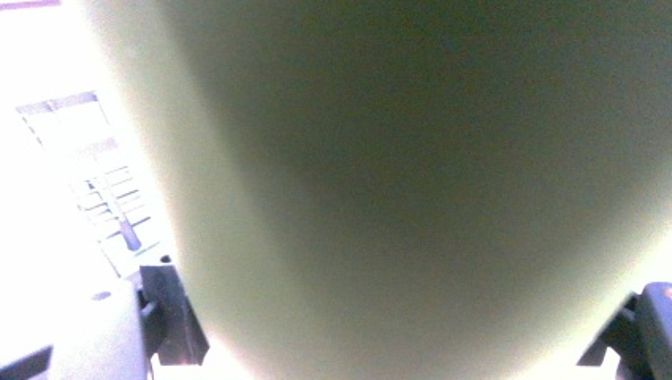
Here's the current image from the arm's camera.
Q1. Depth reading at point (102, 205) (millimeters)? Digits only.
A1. 235

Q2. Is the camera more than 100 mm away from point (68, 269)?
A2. Yes.

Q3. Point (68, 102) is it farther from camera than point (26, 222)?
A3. No.

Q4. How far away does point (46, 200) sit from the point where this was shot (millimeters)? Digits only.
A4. 302

